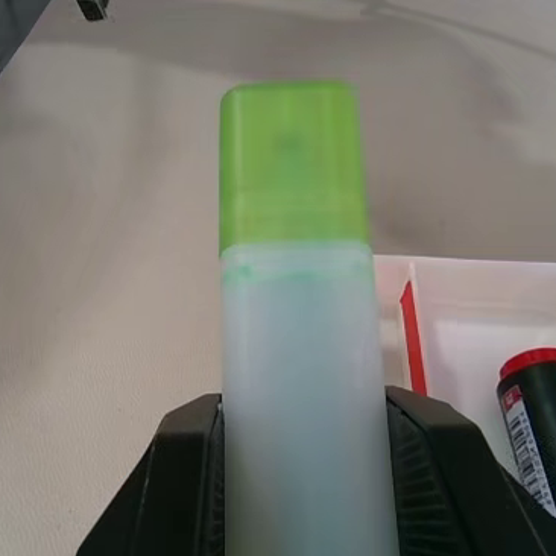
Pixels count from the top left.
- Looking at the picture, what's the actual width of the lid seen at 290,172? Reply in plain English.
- 24 mm
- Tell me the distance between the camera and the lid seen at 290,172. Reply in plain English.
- That's 97 mm.
